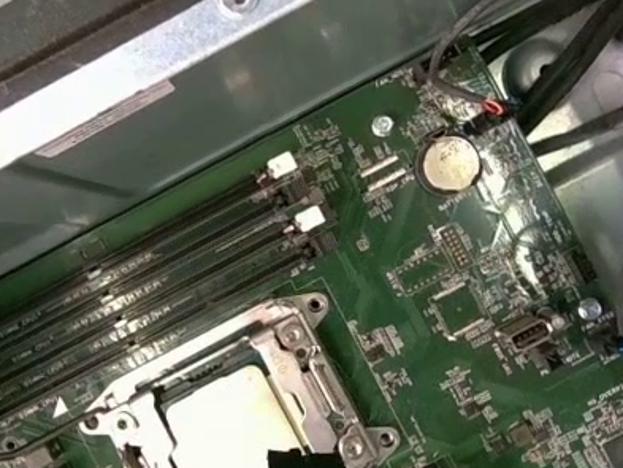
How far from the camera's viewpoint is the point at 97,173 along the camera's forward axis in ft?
0.53

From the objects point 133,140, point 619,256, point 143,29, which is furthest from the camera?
point 619,256

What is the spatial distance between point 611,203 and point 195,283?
0.16 m

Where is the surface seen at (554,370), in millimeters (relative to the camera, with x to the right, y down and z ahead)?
(89, 50, 235)

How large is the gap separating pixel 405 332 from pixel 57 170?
5.56 inches

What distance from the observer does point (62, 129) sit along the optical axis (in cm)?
8.2

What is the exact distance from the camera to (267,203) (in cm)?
22.5

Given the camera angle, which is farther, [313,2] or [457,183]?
[457,183]

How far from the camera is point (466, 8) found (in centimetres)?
19.8

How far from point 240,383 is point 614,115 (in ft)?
0.58

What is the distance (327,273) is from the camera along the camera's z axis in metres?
0.23

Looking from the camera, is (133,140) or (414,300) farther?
(414,300)

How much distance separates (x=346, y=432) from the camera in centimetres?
22.7

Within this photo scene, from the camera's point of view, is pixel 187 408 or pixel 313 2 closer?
pixel 313 2

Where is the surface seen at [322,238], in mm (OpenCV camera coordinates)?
(3, 2, 212)

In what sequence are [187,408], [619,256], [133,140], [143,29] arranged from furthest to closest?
[619,256] → [187,408] → [133,140] → [143,29]

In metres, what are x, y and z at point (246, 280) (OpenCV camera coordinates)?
(-0.024, 0.017, 0.229)

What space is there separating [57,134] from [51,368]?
0.559 ft

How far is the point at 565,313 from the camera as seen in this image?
0.24 meters

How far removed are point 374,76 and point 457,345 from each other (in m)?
0.10

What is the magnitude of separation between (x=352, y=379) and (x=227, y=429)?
1.93 inches

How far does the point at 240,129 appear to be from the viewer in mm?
201

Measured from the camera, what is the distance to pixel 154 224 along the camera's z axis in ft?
0.75
